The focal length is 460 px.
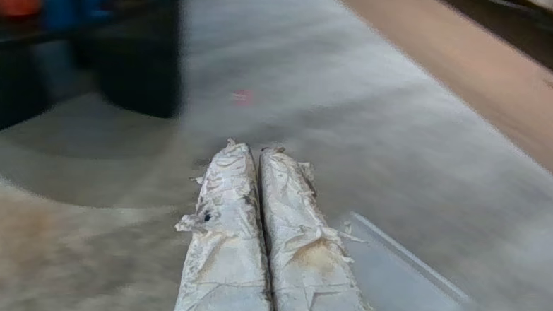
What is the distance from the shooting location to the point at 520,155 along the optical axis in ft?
3.672

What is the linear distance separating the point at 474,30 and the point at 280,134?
79.7 cm

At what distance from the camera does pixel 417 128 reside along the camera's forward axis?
1177 millimetres

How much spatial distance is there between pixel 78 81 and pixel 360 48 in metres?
0.847

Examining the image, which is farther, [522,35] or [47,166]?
[522,35]

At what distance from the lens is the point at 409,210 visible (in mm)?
983

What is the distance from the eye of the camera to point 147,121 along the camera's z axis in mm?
1154

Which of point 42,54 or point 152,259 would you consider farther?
point 42,54

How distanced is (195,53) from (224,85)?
193 mm

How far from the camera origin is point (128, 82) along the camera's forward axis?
1.118 meters

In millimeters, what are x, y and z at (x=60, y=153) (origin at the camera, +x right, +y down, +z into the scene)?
(-532, -5, 1059)

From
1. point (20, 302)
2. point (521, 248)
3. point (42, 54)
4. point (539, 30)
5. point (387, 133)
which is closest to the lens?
point (20, 302)

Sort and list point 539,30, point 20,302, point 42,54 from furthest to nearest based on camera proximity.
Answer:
point 539,30
point 42,54
point 20,302

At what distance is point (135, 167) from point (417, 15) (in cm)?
108.2

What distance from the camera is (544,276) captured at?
888 millimetres

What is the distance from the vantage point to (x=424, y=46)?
1464 mm

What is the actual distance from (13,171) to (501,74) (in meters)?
1.313

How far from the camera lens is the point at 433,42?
1.487 m

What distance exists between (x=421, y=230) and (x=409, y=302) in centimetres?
16.9

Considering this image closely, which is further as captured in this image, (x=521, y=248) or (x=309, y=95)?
(x=309, y=95)

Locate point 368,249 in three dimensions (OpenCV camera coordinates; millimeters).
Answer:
(173, 184, 900)

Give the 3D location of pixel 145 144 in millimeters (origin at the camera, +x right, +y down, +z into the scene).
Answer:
(-324, -27, 1091)

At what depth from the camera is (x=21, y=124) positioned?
3.731 feet
